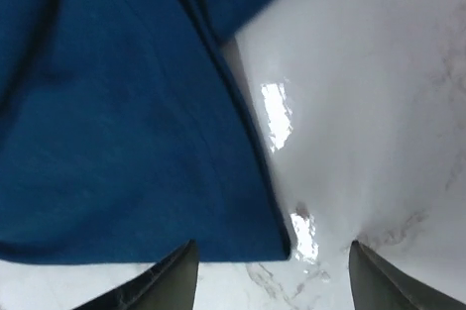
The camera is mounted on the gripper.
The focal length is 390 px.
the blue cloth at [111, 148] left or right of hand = left
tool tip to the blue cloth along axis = 0.04m
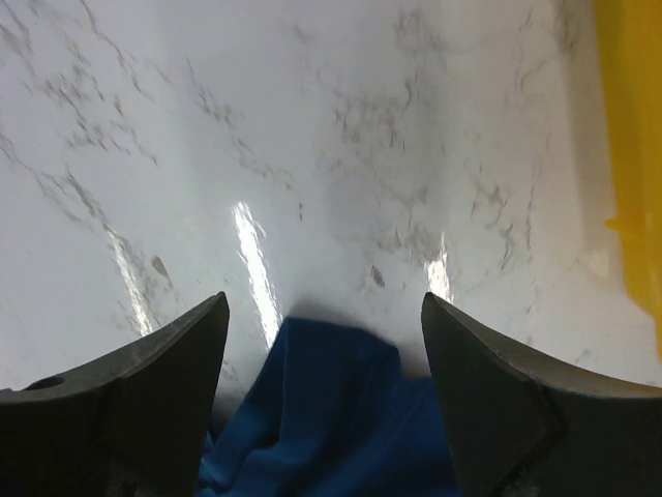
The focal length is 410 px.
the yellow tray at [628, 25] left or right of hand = right
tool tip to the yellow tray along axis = 0.08m
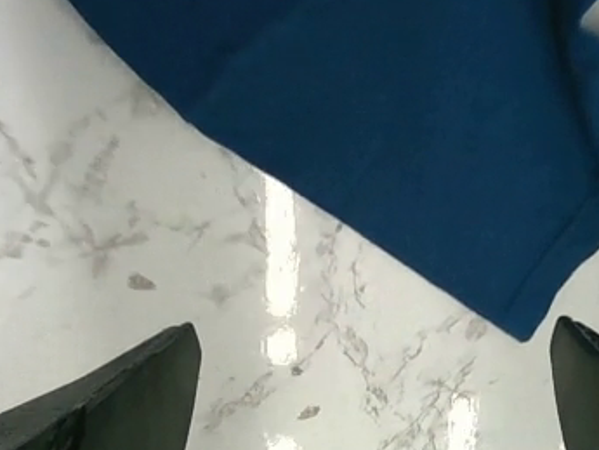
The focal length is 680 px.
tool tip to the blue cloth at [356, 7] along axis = 0.15m
